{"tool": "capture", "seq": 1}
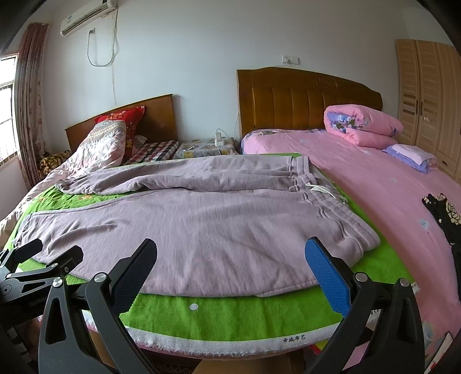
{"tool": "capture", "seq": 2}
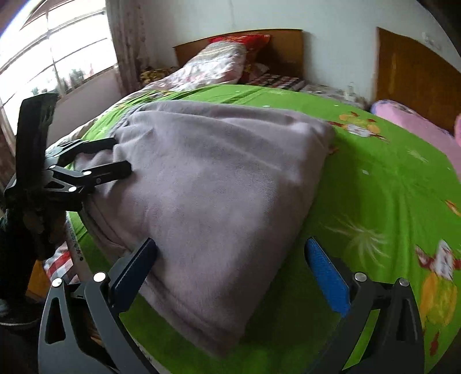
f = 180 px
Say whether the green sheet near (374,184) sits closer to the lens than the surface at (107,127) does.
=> yep
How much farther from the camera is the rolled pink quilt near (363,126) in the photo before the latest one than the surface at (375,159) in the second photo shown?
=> 77.6 centimetres
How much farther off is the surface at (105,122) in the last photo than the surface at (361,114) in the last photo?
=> approximately 12.8 centimetres
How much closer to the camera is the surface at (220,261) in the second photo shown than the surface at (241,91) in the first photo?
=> 128.9 centimetres
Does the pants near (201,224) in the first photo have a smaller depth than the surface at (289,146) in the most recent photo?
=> nope
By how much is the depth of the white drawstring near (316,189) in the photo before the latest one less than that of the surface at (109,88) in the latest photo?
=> 111.7 centimetres
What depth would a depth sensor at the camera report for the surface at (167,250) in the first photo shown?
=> approximately 24.4 centimetres
